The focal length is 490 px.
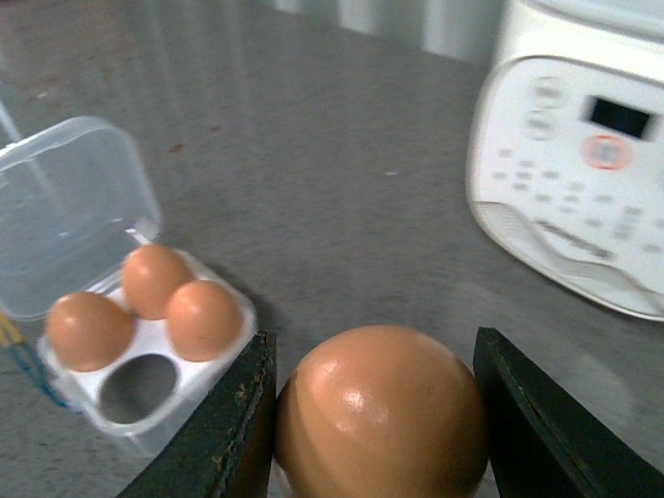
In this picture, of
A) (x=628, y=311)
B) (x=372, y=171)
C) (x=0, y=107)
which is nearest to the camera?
(x=628, y=311)

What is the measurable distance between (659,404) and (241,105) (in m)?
0.46

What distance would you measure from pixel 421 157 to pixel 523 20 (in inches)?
8.09

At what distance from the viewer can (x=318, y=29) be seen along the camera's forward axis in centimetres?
68.9

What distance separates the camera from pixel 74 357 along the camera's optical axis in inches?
10.05

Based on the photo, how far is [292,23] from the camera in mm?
713

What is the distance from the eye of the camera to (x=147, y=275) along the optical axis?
0.915 ft

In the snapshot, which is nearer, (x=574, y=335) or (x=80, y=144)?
(x=80, y=144)

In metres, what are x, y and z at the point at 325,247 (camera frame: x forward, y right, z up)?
(0.366, -0.005, 0.001)

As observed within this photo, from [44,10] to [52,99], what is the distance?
42.7cm

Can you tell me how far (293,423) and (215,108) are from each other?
1.649 feet

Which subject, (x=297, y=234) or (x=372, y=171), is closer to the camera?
(x=297, y=234)

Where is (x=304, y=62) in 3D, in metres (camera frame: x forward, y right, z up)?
(0.608, -0.035, 0.237)

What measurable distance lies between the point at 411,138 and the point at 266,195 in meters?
0.15

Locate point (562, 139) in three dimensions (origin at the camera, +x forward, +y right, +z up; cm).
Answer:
(24.7, 11.8, 5.6)

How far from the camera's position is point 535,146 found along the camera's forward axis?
26.0 centimetres

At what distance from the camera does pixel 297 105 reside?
0.53 metres

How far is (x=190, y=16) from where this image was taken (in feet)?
2.57

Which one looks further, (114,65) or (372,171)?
(114,65)

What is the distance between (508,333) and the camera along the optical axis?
300 millimetres

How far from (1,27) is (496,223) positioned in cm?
91.7

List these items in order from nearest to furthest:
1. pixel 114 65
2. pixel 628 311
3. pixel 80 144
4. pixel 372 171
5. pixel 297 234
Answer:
pixel 80 144 < pixel 628 311 < pixel 297 234 < pixel 372 171 < pixel 114 65

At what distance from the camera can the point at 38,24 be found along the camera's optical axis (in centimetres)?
81.4
